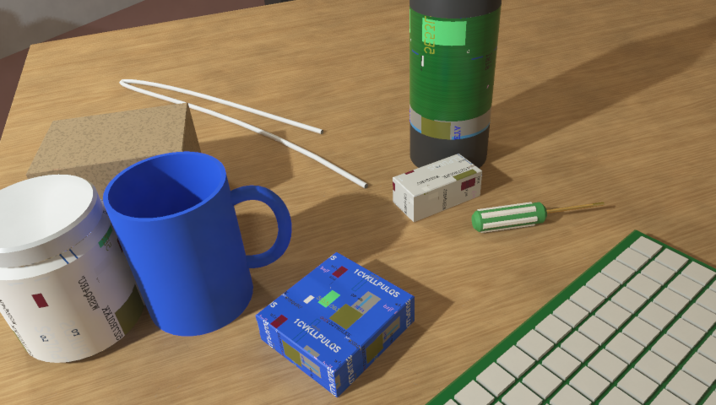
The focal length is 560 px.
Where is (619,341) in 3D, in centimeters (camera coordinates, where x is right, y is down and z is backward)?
(16.2, 8.6, -34.9)

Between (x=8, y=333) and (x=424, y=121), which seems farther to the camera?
(x=424, y=121)

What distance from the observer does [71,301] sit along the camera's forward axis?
1.147ft

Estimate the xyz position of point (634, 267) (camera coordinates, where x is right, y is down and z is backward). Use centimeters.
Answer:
(19.6, 4.6, -39.9)

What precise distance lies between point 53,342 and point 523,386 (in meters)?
0.30

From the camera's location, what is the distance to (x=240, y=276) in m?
0.40

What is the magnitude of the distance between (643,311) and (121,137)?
422mm

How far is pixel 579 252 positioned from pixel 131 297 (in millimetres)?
335

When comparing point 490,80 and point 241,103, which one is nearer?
point 490,80

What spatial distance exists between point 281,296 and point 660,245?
279mm

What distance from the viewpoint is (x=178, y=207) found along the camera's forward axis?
1.366 ft

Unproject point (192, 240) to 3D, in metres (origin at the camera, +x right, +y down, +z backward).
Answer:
(-0.103, 0.023, -0.348)

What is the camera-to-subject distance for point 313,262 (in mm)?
447

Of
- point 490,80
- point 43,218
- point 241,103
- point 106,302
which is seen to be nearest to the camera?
point 43,218

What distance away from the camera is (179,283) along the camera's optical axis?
363mm

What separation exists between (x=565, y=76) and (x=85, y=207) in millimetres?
562

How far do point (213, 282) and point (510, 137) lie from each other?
349 mm

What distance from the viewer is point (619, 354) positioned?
13.46 inches

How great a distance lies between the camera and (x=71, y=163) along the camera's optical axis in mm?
448

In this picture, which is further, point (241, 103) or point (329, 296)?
point (241, 103)

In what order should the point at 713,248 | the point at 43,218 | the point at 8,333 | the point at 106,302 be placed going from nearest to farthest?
1. the point at 43,218
2. the point at 106,302
3. the point at 8,333
4. the point at 713,248

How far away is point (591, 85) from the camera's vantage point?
0.66 m

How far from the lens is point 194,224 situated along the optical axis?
1.128 feet
